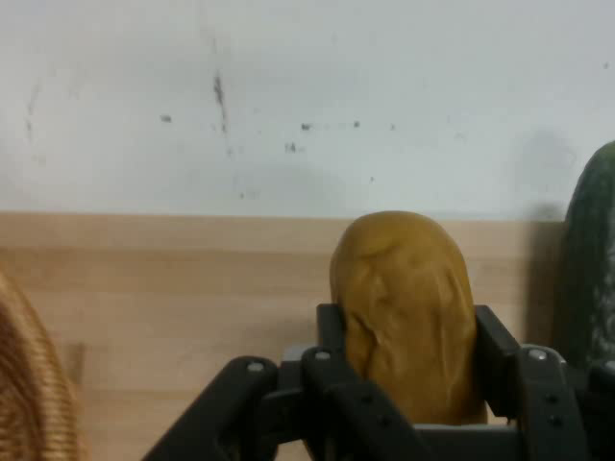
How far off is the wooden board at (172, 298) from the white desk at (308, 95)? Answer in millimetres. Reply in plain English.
From the white desk at (308, 95) to the wooden board at (172, 298) it is 146 mm.
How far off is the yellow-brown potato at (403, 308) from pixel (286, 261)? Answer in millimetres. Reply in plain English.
From pixel (286, 261) to the yellow-brown potato at (403, 308) it is 151 mm.
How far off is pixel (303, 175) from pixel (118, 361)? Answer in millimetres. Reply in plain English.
From pixel (118, 361) to pixel (303, 175) it is 141 mm.
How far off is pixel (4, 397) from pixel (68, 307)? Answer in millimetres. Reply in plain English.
From pixel (68, 307) to pixel (4, 397) it is 51 mm.
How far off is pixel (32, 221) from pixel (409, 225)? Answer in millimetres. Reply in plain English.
From pixel (409, 225) to pixel (32, 221) it is 225 mm.
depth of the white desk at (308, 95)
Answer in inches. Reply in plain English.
The white desk at (308, 95) sits 14 in from the camera.
